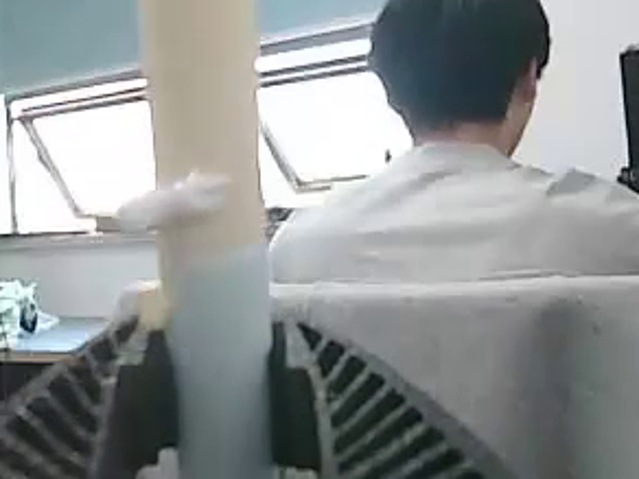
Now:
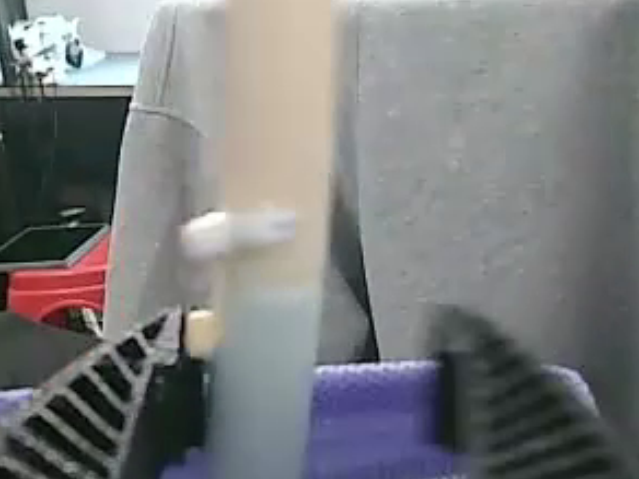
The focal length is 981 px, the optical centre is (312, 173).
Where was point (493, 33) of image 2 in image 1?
[435, 330]
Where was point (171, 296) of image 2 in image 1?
out of view
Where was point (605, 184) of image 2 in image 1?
[543, 478]
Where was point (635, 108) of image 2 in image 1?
[567, 404]
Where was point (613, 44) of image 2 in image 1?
[544, 344]
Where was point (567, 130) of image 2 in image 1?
[506, 423]
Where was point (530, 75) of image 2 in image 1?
[470, 370]
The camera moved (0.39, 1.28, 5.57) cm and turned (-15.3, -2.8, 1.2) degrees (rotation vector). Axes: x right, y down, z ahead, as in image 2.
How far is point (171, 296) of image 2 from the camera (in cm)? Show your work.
In image 1: out of view, so can't triangulate
Depth by eye ≈ 78.6 cm
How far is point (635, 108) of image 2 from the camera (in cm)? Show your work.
In image 1: (567, 404)
Lens distortion: small
Without the rotation = (567, 404) rotated by (15.3, 2.8, -1.2) degrees = (614, 133)
Disparity in y = 133 − 108 = 25 px
Pixels from centre = 133 − 173 = -40 px
Depth = (focal length × move down − pixels from centre × move ahead) / disparity = (981 × 1.28 − (-40) × 5.57) / 25 = (1255.68 − (-222.8)) / 25 = 1478.48 / 25 = 59.1 cm
